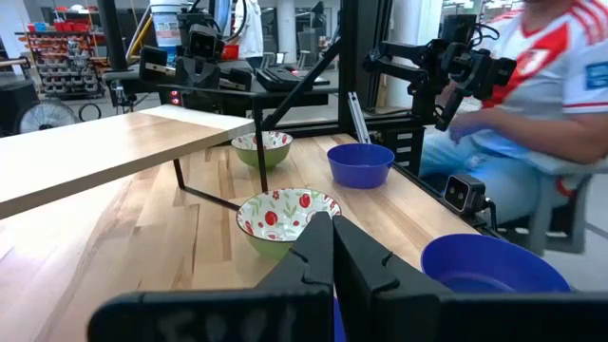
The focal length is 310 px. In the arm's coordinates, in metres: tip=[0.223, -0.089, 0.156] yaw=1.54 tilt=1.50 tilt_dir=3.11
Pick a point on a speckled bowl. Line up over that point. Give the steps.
Speckled bowl: at (288, 218)
Going straight down, the gripper lands: below the image
Gap right in the image ≈ -0.037 m
Gap up in the image ≈ 0.258 m
Image right, in the arm's axes = (cos(yaw), sin(yaw)) = (cos(1.54), sin(1.54)) = (0.031, 1.000)
Image up, in the arm's axes = (-sin(yaw), cos(yaw)) = (-1.000, 0.031)
Move = gap right · image right + gap up · image up = -0.037 · (0.031, 1.000) + 0.258 · (-1.000, 0.031) = (-0.259, -0.029) m
Goal = tip + move = (0.223, -0.089) + (-0.259, -0.029) = (-0.036, -0.118) m
Length of the move = √((-0.259)² + (-0.029)²) = 0.261 m
Lined up to begin with (within 0.02 m)? 0.261 ≥ 0.02, so no
